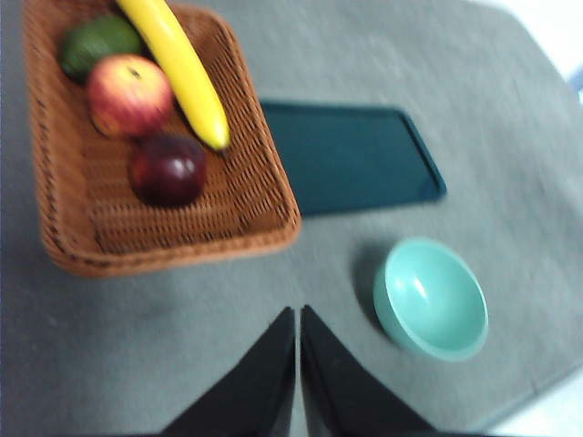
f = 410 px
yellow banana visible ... Yep
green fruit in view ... Yep
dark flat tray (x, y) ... (351, 155)
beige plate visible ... Nope
